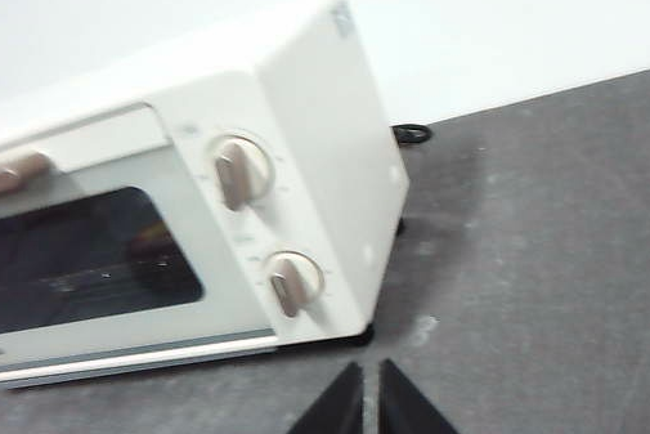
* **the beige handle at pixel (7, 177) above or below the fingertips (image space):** Above.
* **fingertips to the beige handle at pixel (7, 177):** 28 centimetres.
